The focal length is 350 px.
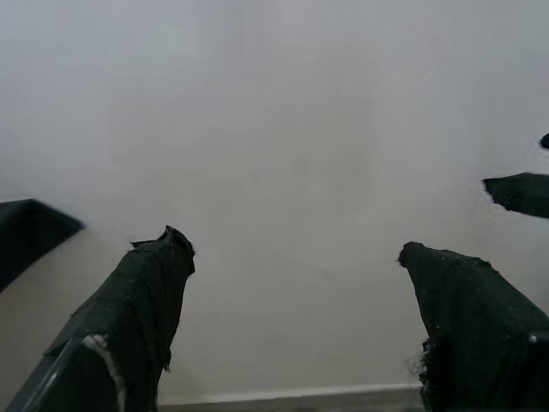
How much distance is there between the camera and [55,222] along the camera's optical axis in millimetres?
571

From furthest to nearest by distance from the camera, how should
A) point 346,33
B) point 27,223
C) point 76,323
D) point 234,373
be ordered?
point 234,373 → point 27,223 → point 346,33 → point 76,323

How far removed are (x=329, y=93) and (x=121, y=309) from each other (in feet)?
1.564

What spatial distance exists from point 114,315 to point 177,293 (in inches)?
1.28

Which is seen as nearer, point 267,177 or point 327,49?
point 327,49

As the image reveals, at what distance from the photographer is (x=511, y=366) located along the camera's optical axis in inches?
2.37

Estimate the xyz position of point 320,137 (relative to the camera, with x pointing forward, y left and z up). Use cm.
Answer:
(52.6, -6.3, 10.2)

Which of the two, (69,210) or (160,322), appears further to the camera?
(69,210)

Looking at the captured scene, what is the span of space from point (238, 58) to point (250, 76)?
28 millimetres

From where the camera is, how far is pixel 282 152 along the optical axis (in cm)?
53.6

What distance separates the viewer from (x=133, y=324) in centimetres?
6.7

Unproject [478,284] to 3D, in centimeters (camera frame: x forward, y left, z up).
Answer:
(7.3, -4.2, -1.7)

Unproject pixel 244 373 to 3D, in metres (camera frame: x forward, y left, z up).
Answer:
(0.809, 0.079, -0.392)

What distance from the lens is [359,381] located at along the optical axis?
32.91 inches

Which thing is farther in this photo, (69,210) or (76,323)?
(69,210)

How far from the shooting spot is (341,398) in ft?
2.800

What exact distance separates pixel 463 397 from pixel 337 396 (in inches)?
35.39

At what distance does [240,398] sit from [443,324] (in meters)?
0.899

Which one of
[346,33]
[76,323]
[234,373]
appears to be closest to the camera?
[76,323]

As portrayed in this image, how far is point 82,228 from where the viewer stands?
1.947 ft

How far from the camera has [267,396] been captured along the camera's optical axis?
850mm

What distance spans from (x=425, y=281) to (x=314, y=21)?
441 mm

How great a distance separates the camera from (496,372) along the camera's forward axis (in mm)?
63
